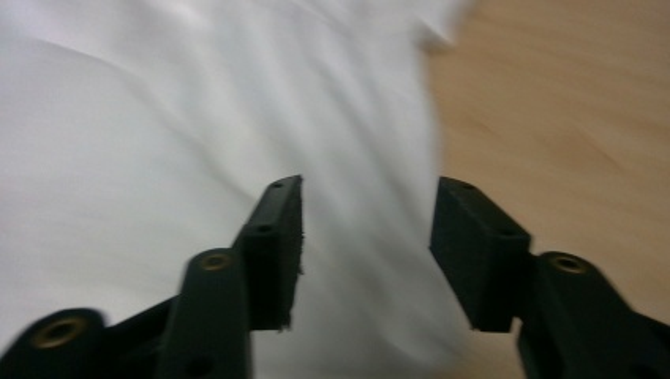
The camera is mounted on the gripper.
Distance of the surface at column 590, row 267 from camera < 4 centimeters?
no
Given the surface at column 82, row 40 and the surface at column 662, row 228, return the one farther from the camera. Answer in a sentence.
My answer is the surface at column 82, row 40.
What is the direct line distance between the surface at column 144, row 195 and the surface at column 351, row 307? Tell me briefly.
Somewhere around 11.4 centimeters.
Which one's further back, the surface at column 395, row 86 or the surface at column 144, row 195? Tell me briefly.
the surface at column 395, row 86
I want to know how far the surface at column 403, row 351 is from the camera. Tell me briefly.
14.2 centimeters, roughly.
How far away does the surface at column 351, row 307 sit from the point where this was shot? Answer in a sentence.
The surface at column 351, row 307 sits about 14.9 centimeters away.
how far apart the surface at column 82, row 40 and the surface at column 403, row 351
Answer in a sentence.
It's about 27.1 centimeters.
